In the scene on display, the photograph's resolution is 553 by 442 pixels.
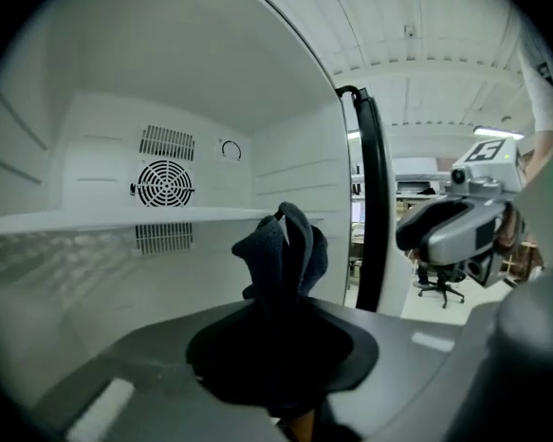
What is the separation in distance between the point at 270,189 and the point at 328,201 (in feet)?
0.388

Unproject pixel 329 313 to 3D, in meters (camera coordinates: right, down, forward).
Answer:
(0.032, 0.056, 0.074)

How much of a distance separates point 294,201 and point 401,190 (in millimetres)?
3367

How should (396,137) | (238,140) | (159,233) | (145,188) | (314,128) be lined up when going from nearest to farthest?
(145,188)
(159,233)
(314,128)
(238,140)
(396,137)

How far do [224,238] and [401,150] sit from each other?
3.765m

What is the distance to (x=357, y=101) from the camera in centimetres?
18.4

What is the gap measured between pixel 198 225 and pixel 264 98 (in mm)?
237

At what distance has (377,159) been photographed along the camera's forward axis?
0.178 metres

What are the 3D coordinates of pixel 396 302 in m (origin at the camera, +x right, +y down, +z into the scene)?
(0.207, 0.139, 0.183)

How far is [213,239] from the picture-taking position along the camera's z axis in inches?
9.97

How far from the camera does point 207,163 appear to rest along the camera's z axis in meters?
0.235

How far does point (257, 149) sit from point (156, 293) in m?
0.334

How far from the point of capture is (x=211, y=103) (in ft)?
0.609

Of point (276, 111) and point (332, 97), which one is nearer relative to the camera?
point (332, 97)

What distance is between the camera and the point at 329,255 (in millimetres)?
212

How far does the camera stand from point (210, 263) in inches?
9.70

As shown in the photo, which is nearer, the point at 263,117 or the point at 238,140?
the point at 263,117

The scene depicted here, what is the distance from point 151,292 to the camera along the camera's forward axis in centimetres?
16.3

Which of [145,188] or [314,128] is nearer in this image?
[145,188]

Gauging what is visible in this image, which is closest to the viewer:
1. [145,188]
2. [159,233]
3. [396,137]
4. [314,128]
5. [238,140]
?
[145,188]

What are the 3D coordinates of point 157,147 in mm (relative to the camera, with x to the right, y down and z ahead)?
(-180, -114, 168)

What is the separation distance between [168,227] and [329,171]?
266 mm

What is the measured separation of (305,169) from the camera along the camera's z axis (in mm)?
233
